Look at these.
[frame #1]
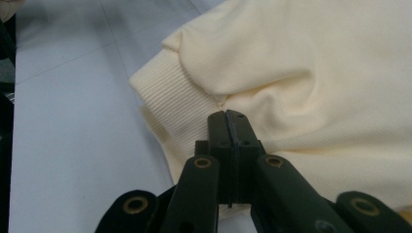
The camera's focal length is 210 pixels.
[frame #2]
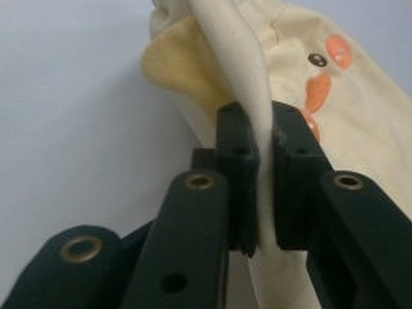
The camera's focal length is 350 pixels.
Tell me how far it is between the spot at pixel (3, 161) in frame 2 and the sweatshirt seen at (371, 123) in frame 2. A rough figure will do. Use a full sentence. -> A straight line from the spot at pixel (3, 161) in frame 2 to the sweatshirt seen at (371, 123) in frame 2 would be 253 mm long.
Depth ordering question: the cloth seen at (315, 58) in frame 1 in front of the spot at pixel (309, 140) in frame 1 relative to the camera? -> no
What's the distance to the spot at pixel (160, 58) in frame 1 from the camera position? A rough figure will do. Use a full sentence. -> The camera sees the spot at pixel (160, 58) in frame 1 at a depth of 109 mm.
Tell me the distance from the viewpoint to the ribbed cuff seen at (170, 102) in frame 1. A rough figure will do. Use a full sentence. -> The ribbed cuff seen at (170, 102) in frame 1 lies at roughly 108 mm from the camera.
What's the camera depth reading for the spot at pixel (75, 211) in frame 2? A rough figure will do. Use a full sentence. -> From the lens, the spot at pixel (75, 211) in frame 2 is about 174 mm away.
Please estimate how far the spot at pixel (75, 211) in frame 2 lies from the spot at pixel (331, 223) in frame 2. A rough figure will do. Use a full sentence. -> The Euclidean distance from the spot at pixel (75, 211) in frame 2 to the spot at pixel (331, 223) in frame 2 measures 138 mm.
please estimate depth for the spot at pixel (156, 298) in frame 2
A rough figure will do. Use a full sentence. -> The distance from the camera to the spot at pixel (156, 298) in frame 2 is 51 mm.
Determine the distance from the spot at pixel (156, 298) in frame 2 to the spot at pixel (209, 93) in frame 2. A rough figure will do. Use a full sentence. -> The distance from the spot at pixel (156, 298) in frame 2 to the spot at pixel (209, 93) in frame 2 is 84 mm.
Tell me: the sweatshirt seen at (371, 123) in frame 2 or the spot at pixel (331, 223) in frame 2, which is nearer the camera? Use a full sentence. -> Between the spot at pixel (331, 223) in frame 2 and the sweatshirt seen at (371, 123) in frame 2, the nearer to the camera turns out to be the spot at pixel (331, 223) in frame 2.
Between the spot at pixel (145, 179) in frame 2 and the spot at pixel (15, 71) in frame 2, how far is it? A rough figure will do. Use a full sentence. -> Measured point to point, the spot at pixel (15, 71) in frame 2 and the spot at pixel (145, 179) in frame 2 are 97 mm apart.
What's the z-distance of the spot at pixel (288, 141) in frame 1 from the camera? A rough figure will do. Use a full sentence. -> Measured from the camera, the spot at pixel (288, 141) in frame 1 is 119 mm away.
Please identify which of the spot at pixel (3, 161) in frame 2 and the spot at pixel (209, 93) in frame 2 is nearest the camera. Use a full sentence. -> Looking at the spot at pixel (3, 161) in frame 2 and the spot at pixel (209, 93) in frame 2, what sits nearer the lens is the spot at pixel (209, 93) in frame 2.
